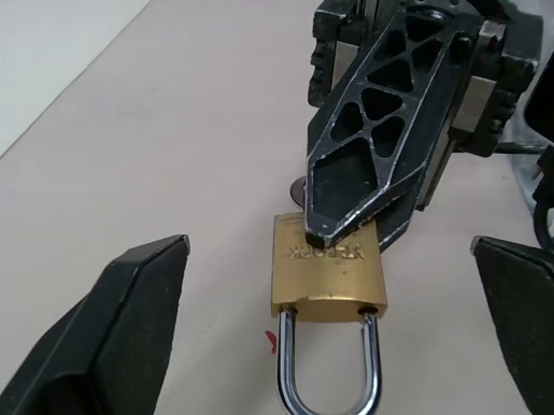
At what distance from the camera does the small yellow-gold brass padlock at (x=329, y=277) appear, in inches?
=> It's roughly 3.4 in from the lens.
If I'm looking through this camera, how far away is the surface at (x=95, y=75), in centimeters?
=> It's about 40.4 cm away.
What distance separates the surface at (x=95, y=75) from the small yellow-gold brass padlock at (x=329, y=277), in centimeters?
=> About 38.9 cm.
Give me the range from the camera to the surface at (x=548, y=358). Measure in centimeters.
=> The depth is 7.2 cm.
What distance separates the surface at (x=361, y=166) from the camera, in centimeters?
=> Depth: 9.6 cm.
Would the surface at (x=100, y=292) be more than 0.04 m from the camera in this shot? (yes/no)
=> yes
